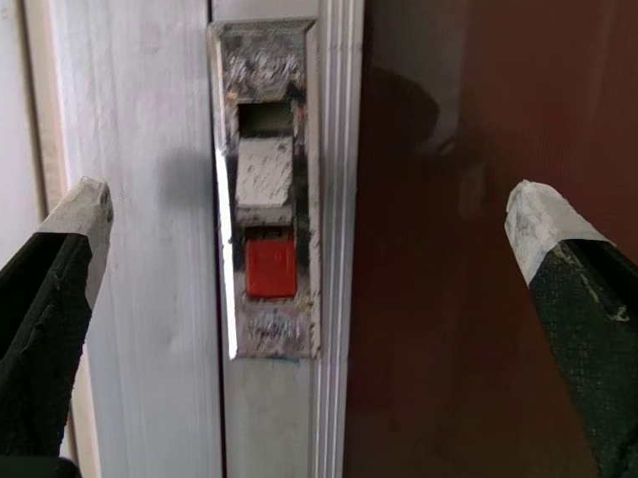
How far does the surface at x=2, y=172 lie from the point of view of this shot?
(a) 0.10 metres (b) 0.18 metres (c) 0.34 metres (d) 0.05 metres

(c)

distance from camera to the surface at x=126, y=207?
(a) 0.64 metres (b) 0.32 metres

(b)

Determine whether the surface at x=7, y=148 is positioned at a distance of less than 0.2 metres from the camera.
(a) Yes (b) No

(b)

the surface at x=8, y=130 further than 0.61 metres from cam
(a) No (b) Yes

(a)

how far away is the surface at x=126, y=207 from the surface at x=2, y=172
(a) 0.10 metres (b) 0.05 metres (c) 0.42 metres (d) 0.21 metres

(a)

What distance is the surface at x=163, y=412 from the camera at?
(a) 0.71 metres (b) 0.36 metres

(b)

Taking 0.2 metres as the threshold, is the surface at x=130, y=310 beyond it from the camera?
(a) Yes (b) No

(a)

distance from camera to the surface at x=203, y=324?
(a) 0.34 metres (b) 2.38 metres (c) 0.65 metres (d) 1.25 metres

(a)

